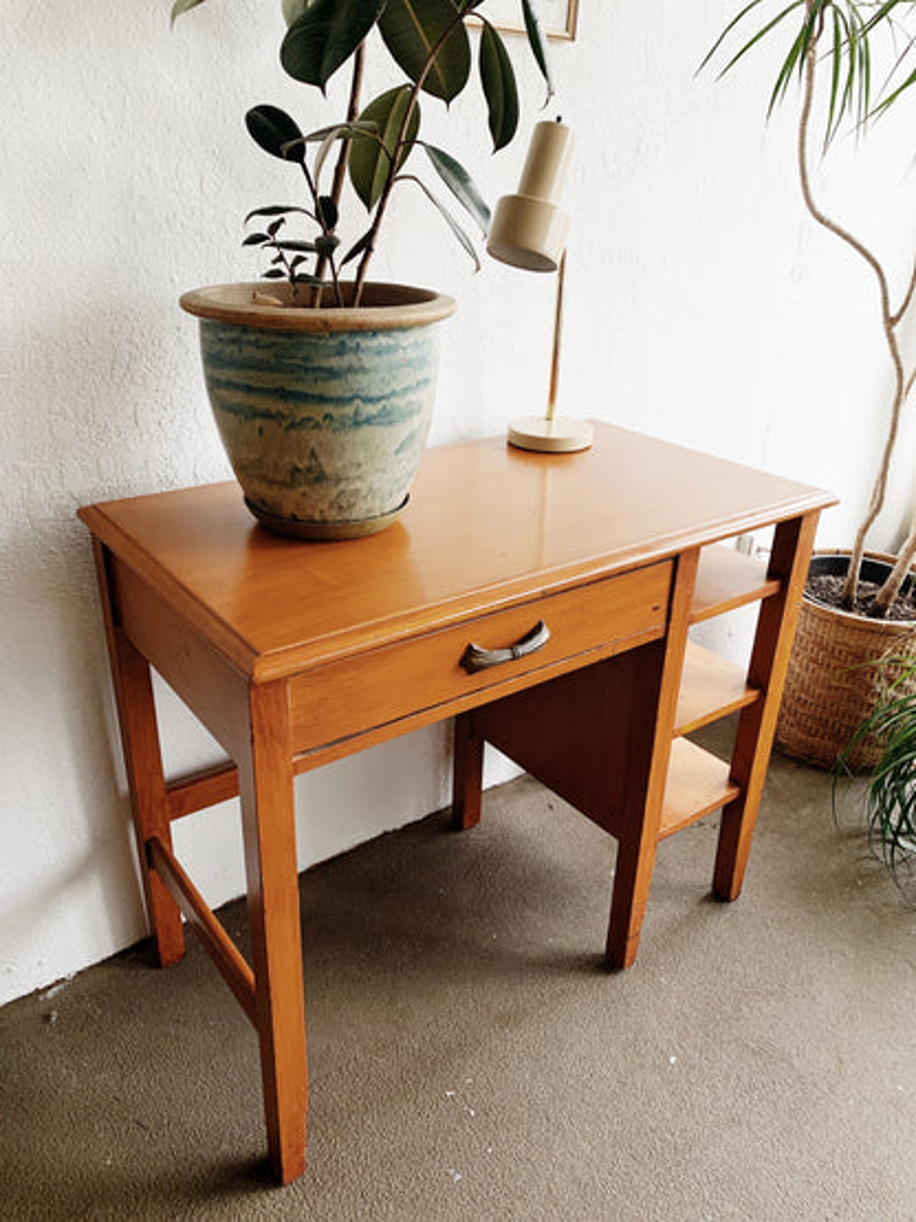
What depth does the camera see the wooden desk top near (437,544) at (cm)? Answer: roughly 164.1 cm
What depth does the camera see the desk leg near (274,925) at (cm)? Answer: roughly 154.8 cm
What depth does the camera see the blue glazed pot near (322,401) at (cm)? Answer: roughly 150.6 cm
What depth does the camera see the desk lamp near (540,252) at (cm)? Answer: roughly 171.1 cm
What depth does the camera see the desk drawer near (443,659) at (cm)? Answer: roughly 154.0 cm
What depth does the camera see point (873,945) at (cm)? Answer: roughly 218.6 cm
